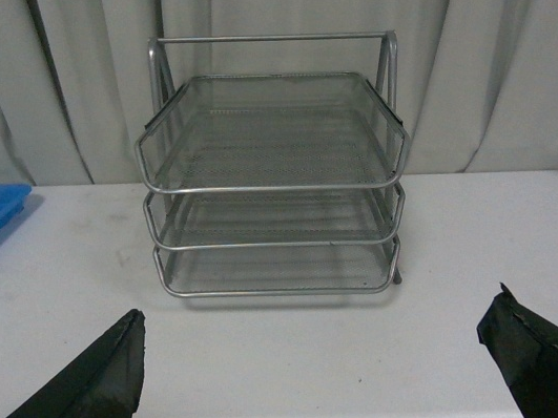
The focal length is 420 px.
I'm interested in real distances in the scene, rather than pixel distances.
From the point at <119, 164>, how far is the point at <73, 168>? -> 83 mm
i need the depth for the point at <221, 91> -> 653 mm
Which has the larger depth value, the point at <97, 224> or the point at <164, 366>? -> the point at <97, 224>
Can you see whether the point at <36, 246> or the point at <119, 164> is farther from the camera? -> the point at <119, 164>
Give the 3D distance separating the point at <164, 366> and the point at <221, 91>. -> 420 mm
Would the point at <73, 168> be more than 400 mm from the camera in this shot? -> yes
